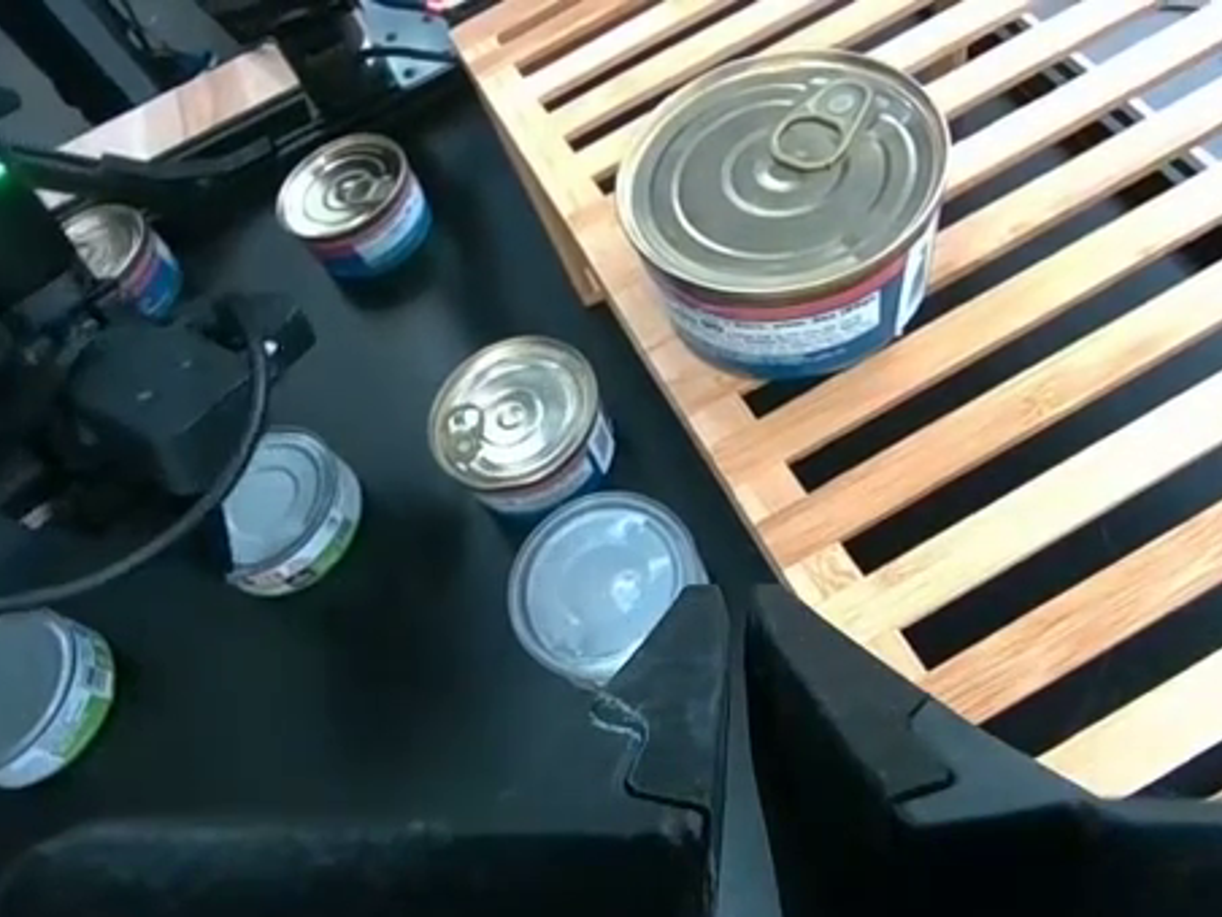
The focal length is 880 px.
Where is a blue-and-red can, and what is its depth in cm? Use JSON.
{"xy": [125, 255], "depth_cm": 57.1}
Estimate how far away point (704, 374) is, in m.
0.256
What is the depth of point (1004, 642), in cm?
20.3
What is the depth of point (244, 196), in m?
0.644
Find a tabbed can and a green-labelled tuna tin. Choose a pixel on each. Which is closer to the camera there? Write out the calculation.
Tabbed can: at (350, 204), depth ≈ 54.3 cm
Green-labelled tuna tin: at (296, 501), depth ≈ 44.7 cm
Depths: 44.7 < 54.3
Answer: green-labelled tuna tin
